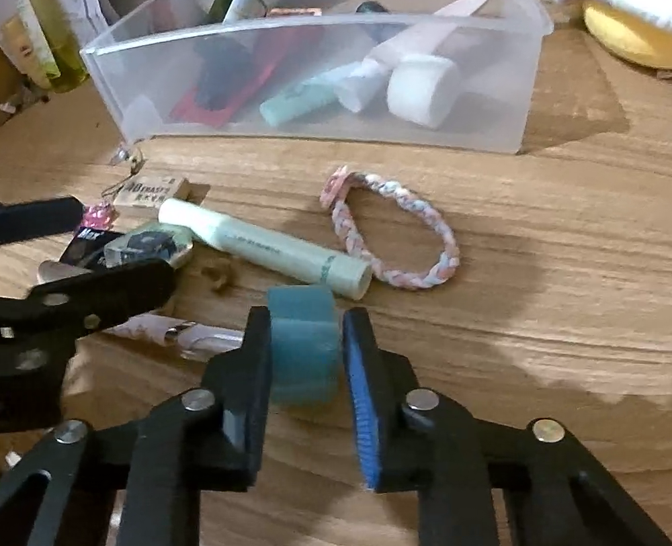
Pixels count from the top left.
the point at <449, 43> distance from lens: 6.1in
the point at <597, 352> depth: 5.2in
depth to the point at <449, 216>: 7.1in
estimated depth of the point at <22, 393>: 3.0in
